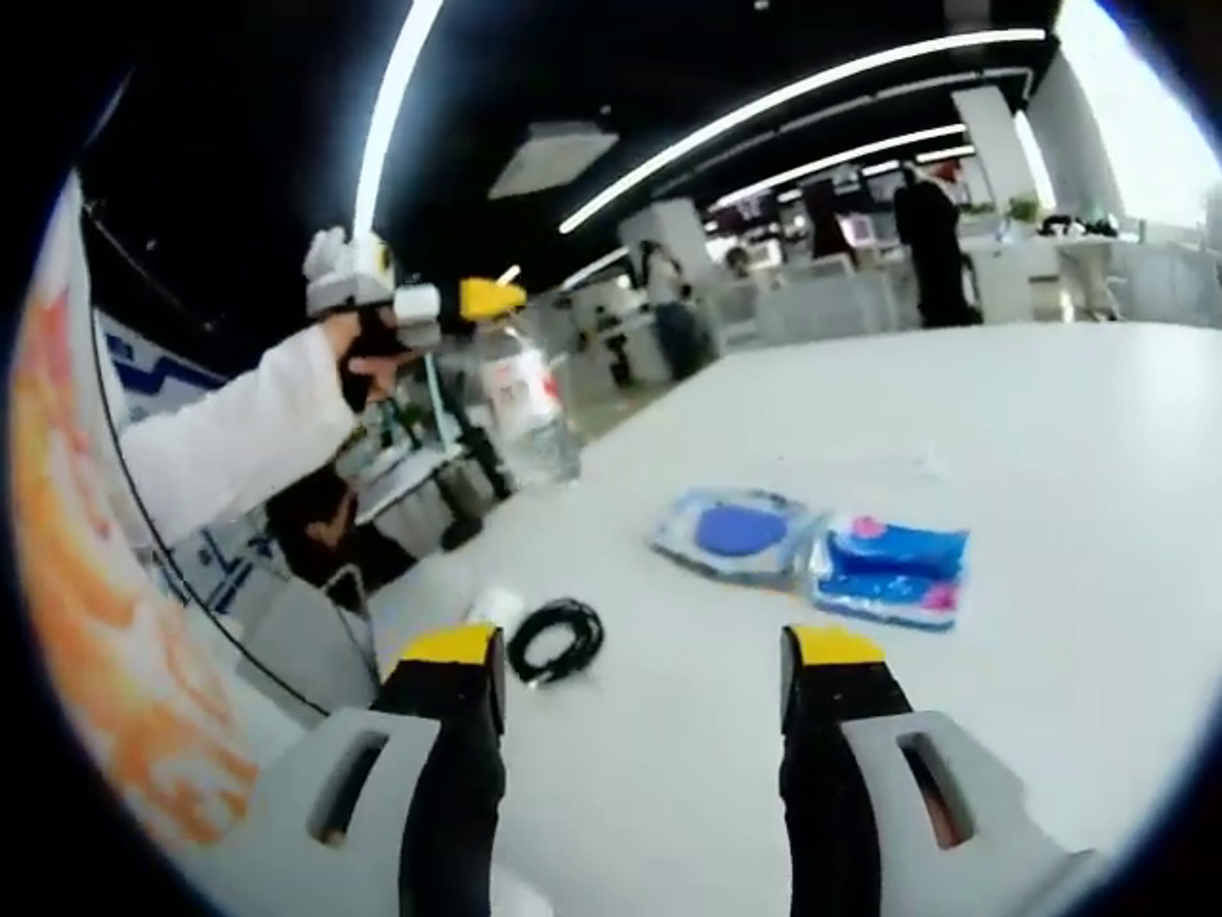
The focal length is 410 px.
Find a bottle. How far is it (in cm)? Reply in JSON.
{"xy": [531, 434], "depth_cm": 29.2}
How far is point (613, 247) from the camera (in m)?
4.607
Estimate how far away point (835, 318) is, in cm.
100.1
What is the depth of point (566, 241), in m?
4.579
